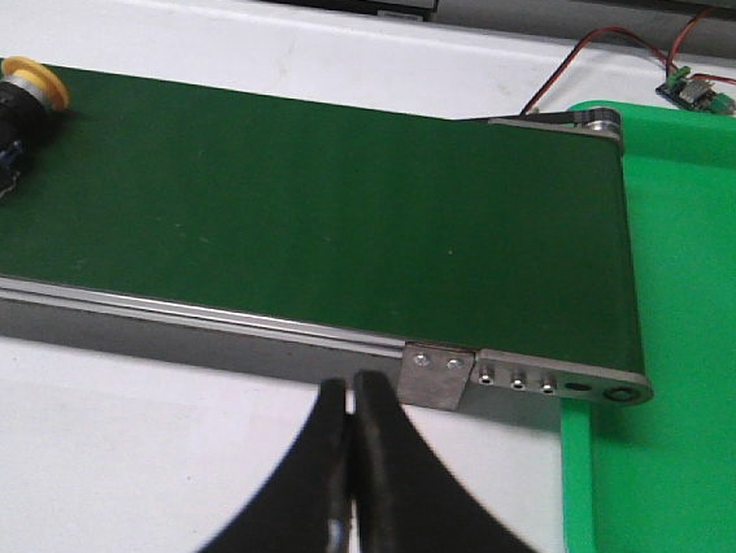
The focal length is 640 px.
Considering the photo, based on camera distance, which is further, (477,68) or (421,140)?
(477,68)

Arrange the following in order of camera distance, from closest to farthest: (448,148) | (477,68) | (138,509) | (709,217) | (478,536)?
(478,536) → (138,509) → (448,148) → (709,217) → (477,68)

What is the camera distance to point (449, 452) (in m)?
0.341

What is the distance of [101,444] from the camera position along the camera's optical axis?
1.084 feet

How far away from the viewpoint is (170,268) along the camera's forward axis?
1.014 ft

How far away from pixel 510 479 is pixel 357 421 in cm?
26.4

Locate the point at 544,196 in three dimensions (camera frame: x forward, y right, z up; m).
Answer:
(0.349, 0.096, 0.043)

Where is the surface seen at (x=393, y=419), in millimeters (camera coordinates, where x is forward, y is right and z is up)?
(95, 4, -21)

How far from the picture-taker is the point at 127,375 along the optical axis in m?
0.351

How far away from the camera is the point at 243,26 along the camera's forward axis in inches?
20.35

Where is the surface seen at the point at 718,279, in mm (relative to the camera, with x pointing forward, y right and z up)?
(406, 216, -2)

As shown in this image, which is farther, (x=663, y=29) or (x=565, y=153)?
(x=663, y=29)

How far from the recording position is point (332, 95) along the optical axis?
0.480 m

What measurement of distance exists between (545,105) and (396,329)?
0.272 metres

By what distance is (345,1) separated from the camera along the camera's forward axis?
1.774 feet

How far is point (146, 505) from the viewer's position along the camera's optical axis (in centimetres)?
31.6

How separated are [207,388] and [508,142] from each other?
0.721 feet

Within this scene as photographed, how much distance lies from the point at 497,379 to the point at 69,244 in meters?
0.217

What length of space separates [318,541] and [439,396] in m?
0.275

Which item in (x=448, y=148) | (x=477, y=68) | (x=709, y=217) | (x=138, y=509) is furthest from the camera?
(x=477, y=68)

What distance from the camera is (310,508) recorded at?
0.073 meters

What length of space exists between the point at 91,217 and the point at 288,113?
0.125 metres

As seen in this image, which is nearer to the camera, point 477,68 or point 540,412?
point 540,412
